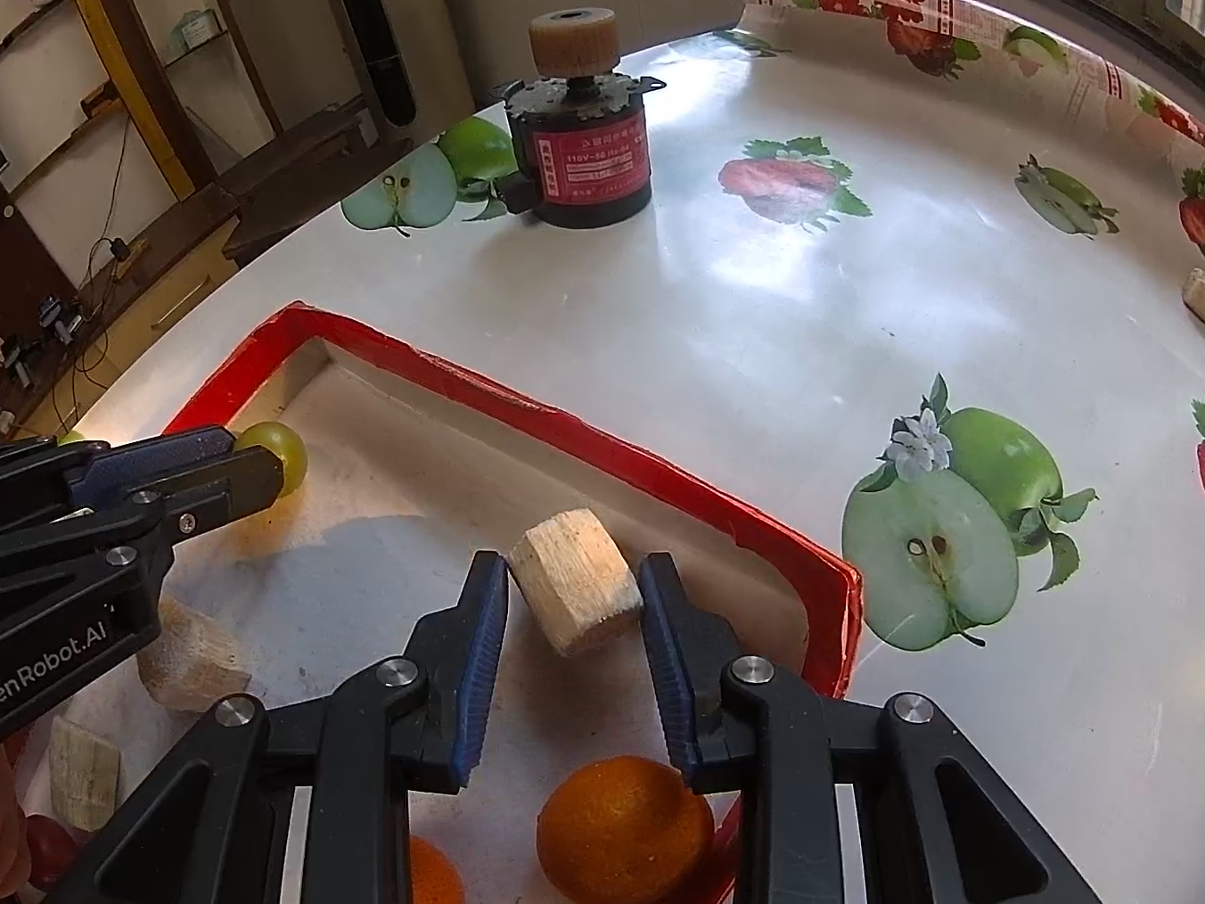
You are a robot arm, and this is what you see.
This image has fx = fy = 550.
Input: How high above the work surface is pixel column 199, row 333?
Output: about 2.1 centimetres
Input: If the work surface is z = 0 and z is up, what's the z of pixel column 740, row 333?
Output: about 0.0 centimetres
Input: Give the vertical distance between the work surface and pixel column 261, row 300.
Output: about 1.7 centimetres
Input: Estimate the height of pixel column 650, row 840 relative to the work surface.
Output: about 3.4 centimetres
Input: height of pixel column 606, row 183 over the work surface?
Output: about 2.0 centimetres
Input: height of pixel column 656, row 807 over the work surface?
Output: about 3.3 centimetres
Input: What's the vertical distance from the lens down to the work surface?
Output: about 13.9 centimetres
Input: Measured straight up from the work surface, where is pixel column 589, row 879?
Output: about 3.1 centimetres
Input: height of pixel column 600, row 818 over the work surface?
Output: about 3.3 centimetres
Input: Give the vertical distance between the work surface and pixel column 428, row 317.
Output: about 0.0 centimetres
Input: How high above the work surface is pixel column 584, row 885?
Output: about 3.0 centimetres
